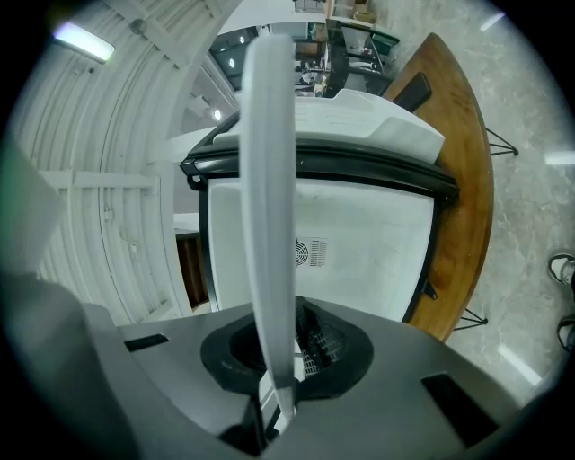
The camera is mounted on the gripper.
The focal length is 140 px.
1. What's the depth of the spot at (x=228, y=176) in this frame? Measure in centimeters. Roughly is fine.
It's roughly 20 cm from the lens.
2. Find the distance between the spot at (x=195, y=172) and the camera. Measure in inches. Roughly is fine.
It's roughly 7 in from the lens.
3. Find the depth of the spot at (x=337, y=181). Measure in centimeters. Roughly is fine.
Somewhere near 19 cm.
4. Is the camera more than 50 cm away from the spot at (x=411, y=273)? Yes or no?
no
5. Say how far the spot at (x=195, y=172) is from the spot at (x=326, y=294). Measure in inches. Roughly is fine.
Close to 20 in.
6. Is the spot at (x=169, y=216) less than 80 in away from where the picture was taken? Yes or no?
yes
